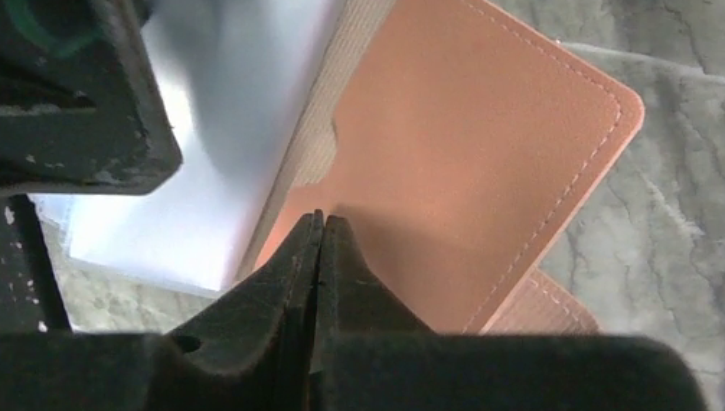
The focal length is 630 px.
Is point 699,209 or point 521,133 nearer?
point 521,133

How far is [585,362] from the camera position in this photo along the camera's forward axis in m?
0.033

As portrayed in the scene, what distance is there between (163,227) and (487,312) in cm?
8.4

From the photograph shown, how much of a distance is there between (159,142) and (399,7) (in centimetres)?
6.1

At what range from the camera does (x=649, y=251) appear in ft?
0.538

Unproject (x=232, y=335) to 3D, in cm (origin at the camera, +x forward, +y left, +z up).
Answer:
(7.9, 1.6, -1.6)

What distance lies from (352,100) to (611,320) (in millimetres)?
92

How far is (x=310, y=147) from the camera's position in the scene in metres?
0.155

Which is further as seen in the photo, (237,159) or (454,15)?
(237,159)

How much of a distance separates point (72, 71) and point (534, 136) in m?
0.083

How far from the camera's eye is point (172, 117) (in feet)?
0.495

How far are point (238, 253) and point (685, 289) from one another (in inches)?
4.59

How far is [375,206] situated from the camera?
0.478ft

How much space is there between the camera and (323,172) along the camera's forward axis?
0.154 meters

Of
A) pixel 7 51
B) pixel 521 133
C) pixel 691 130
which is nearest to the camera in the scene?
pixel 7 51

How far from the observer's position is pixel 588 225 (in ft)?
0.541

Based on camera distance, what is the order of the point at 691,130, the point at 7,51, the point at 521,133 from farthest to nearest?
the point at 691,130
the point at 521,133
the point at 7,51

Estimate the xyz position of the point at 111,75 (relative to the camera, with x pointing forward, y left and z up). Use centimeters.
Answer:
(9.1, 3.8, 1.9)

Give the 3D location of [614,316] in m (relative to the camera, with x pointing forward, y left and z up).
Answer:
(0.172, -0.067, -0.029)

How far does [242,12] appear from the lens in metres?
0.142

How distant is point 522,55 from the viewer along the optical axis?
4.79 inches
